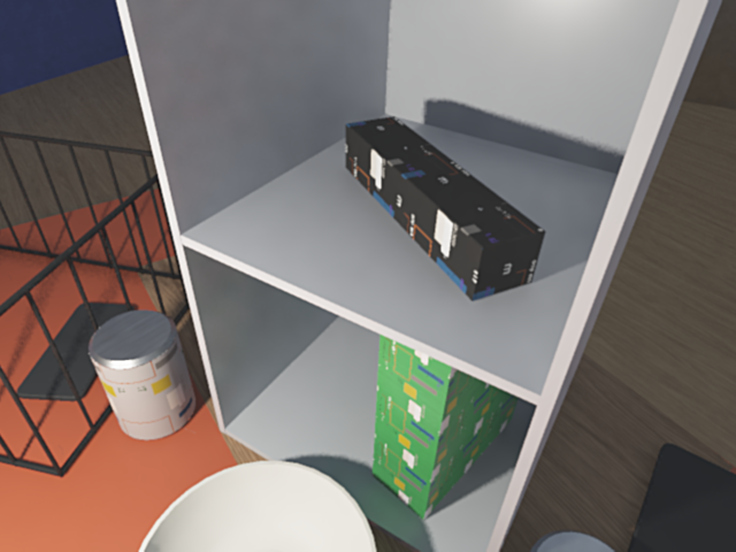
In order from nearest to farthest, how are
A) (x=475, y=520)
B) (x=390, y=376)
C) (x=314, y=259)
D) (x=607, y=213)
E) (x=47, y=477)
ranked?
1. (x=607, y=213)
2. (x=314, y=259)
3. (x=390, y=376)
4. (x=475, y=520)
5. (x=47, y=477)

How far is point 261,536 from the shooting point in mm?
441

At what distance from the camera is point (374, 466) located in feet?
1.549

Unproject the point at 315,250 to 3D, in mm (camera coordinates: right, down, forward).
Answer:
(-37, -18, 370)

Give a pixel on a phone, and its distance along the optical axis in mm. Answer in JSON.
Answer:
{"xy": [74, 354], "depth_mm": 592}

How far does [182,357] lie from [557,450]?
0.375 m

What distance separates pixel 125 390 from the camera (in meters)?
0.467

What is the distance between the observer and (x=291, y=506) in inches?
17.56

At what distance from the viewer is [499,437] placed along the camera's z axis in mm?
521

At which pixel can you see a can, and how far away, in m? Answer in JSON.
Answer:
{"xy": [144, 373], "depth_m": 0.460}

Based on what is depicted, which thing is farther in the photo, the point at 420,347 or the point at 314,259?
the point at 314,259

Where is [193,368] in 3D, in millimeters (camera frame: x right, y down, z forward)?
(-194, 103, 591)

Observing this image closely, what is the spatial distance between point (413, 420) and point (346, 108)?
29.6 cm

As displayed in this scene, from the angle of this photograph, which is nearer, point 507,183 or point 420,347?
point 420,347

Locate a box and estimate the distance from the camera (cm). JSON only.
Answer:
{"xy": [444, 208], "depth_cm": 33.8}

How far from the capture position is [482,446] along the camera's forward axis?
1.620 ft

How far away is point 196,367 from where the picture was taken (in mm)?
592

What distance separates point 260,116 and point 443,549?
377 mm

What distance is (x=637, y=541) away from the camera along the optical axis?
0.442 m

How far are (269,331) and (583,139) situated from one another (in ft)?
1.139
